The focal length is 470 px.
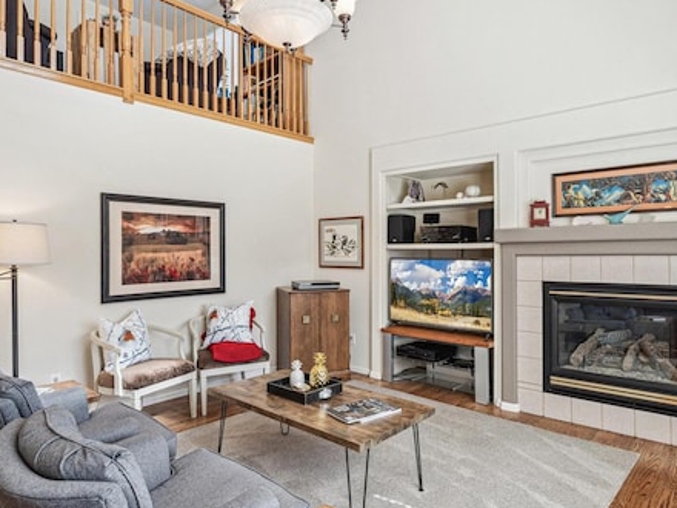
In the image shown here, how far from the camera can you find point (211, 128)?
4.43m

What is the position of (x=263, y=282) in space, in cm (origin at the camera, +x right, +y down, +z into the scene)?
(-76, 29, 484)

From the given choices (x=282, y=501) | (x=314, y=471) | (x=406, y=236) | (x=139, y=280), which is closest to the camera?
(x=282, y=501)

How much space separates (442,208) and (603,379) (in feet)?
6.90

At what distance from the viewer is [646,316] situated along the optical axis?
3.15 meters

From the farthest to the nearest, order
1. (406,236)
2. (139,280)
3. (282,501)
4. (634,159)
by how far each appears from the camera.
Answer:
(406,236), (139,280), (634,159), (282,501)

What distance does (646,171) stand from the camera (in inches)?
125

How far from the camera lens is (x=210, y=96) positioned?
4.59 metres

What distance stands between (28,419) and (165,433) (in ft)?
2.66

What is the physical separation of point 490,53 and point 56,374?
429 cm

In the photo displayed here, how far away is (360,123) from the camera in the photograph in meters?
4.86

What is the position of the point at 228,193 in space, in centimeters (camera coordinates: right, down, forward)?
(-106, -59, 455)

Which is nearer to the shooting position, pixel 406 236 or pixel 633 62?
pixel 633 62

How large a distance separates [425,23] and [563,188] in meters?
2.03

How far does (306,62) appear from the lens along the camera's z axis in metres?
5.31

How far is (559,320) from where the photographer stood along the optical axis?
3.53 meters

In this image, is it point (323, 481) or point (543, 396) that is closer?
point (323, 481)

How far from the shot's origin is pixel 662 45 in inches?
122

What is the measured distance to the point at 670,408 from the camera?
3.01m

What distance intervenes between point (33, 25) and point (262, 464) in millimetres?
3779

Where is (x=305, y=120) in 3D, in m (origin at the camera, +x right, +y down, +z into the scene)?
(-0.37, -1.53, 5.35)

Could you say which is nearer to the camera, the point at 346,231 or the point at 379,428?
the point at 379,428

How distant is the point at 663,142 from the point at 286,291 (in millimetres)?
3344
